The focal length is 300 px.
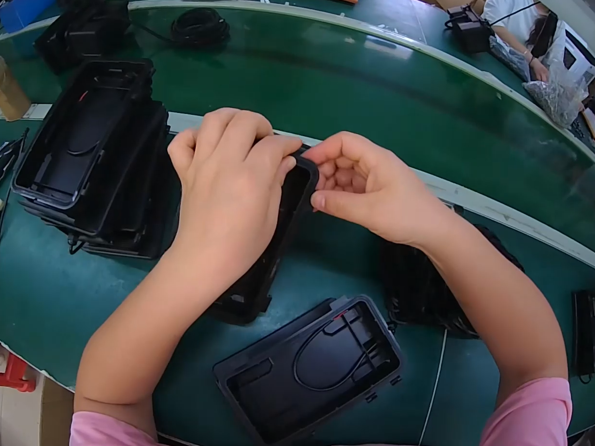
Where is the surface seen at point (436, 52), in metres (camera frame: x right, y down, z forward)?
(0.375, -0.444, 0.618)

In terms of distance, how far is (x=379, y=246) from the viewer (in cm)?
36.0

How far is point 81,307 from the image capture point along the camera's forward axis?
12.43 inches

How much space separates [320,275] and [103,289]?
0.942 ft

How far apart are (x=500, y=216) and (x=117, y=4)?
906 mm

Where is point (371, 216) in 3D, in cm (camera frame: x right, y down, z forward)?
(5.7, -0.5, 22.3)

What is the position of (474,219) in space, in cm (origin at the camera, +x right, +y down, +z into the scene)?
(29.4, -0.9, 42.5)

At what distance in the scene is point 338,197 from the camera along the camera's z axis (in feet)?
0.778

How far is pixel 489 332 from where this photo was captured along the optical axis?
241 millimetres

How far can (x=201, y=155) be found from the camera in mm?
195

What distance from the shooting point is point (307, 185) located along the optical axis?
0.825 ft

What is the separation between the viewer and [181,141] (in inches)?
7.87

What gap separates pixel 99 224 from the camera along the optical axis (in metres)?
0.229

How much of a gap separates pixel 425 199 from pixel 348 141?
7.8 cm

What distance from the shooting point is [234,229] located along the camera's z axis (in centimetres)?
18.4
